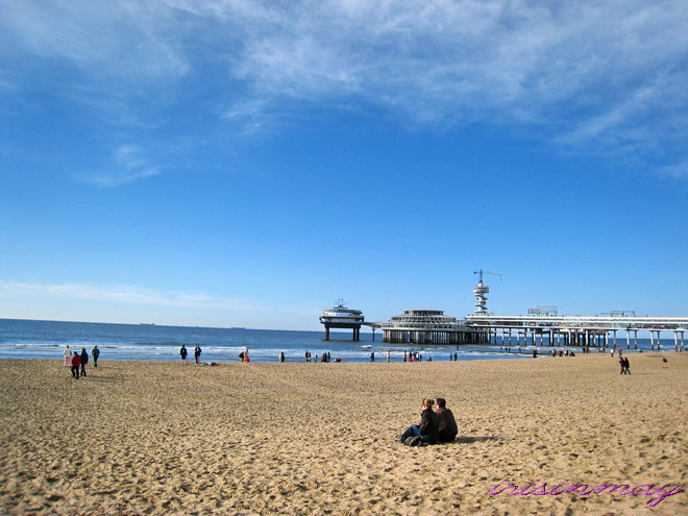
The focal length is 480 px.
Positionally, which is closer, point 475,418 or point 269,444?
point 269,444

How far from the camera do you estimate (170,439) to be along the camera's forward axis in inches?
374

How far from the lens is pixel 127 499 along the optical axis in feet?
19.9

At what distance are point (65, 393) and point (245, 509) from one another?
13.2m

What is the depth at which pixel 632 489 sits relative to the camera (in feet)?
17.4

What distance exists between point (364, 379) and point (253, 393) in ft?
23.9

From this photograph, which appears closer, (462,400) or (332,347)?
(462,400)

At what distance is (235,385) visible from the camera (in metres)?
19.9

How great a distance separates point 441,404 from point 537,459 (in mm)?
2245

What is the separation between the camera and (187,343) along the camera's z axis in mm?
73312

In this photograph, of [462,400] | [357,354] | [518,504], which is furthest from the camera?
[357,354]

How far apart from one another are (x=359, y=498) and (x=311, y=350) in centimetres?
6226

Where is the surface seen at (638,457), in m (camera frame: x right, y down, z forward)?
(3.95, 2.67, 6.46)

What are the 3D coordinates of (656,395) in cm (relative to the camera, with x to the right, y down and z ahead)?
(924, 407, 1423)

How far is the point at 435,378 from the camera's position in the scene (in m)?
23.9

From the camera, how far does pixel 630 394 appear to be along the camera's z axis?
14.8 meters

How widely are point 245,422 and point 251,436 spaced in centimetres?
174

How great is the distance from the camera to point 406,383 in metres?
21.9

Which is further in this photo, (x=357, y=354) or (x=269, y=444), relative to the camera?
(x=357, y=354)

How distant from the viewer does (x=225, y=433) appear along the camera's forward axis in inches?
401

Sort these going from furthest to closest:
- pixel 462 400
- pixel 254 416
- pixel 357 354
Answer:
1. pixel 357 354
2. pixel 462 400
3. pixel 254 416

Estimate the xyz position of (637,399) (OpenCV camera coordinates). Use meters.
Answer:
(8.10, 3.91, 13.28)

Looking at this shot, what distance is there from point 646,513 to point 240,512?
4.27 meters
